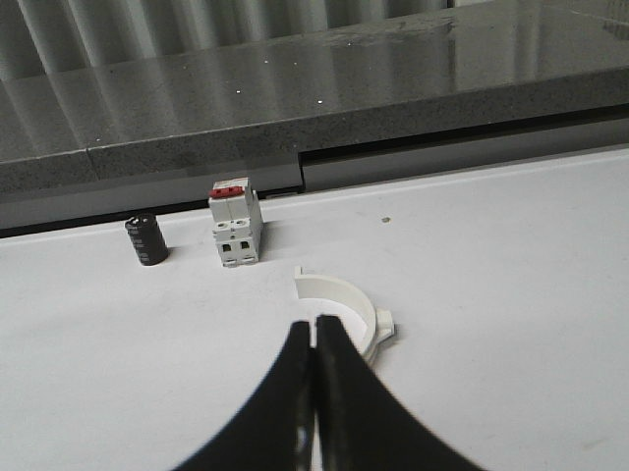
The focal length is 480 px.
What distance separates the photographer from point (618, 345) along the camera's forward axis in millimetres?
316

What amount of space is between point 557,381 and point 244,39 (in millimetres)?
959

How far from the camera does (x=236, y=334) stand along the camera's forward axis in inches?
15.13

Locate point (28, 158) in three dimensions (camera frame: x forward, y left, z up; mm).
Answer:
(549, 317, 74)

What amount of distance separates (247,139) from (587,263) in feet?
1.145

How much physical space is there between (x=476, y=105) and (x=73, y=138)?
0.465 metres

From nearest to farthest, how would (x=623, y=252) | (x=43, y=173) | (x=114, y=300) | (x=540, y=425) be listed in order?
(x=540, y=425), (x=623, y=252), (x=114, y=300), (x=43, y=173)

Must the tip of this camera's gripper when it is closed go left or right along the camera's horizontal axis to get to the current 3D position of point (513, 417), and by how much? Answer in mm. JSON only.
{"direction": "right", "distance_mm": 114}

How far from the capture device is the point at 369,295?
400 millimetres

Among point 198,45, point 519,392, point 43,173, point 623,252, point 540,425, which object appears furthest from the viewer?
point 198,45

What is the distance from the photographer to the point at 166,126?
0.574m

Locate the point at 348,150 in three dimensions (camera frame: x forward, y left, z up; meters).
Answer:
(0.582, -0.045, 0.089)

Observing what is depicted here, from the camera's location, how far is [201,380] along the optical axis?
0.347 m

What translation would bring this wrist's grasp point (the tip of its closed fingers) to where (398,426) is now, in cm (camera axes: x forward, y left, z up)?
(-4.6, -1.0, 0.3)

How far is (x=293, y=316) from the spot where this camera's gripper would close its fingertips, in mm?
279

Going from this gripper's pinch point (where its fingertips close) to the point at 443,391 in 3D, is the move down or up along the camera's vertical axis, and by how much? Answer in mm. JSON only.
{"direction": "down", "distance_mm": 73}

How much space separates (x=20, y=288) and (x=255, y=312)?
26.1cm

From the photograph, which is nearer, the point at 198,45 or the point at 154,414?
the point at 154,414

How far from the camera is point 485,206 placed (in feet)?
1.608

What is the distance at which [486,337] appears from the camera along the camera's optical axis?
0.340m

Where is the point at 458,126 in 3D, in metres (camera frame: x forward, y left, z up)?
(0.529, -0.160, 0.107)

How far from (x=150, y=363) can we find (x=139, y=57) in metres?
0.884

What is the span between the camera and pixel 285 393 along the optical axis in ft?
0.264

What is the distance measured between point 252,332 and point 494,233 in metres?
0.239

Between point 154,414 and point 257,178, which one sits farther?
point 257,178

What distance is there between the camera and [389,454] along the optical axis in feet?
0.206
